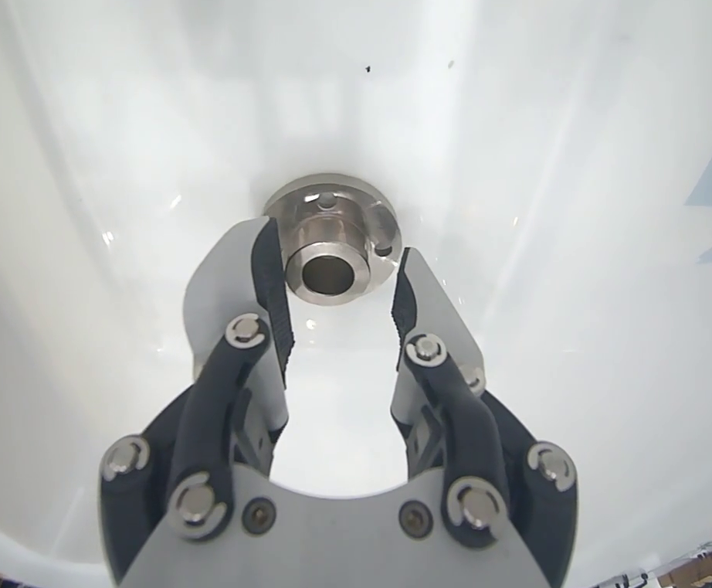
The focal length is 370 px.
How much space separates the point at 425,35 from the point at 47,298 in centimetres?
19.2

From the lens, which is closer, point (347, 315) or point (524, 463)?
point (524, 463)

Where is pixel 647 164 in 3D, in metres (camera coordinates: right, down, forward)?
(0.108, -0.047, 0.132)

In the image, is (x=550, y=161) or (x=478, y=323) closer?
(x=550, y=161)

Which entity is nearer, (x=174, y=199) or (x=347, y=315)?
(x=174, y=199)

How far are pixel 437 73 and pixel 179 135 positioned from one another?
0.086m

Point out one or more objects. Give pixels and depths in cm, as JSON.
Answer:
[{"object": "silver flanged metal bushing", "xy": [329, 239], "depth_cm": 12.1}]

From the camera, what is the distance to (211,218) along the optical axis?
0.450 feet

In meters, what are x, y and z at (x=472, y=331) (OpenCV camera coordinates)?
(0.059, 0.019, 0.191)

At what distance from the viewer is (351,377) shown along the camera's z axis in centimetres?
21.1

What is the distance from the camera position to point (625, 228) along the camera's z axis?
15.2 centimetres

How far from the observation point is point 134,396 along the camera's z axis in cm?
21.6

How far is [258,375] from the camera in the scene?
8.6 centimetres

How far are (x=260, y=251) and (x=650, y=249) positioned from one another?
167mm

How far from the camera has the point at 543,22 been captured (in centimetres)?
10.0

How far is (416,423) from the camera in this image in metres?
0.090

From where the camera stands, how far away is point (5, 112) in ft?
0.347

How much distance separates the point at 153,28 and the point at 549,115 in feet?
0.415
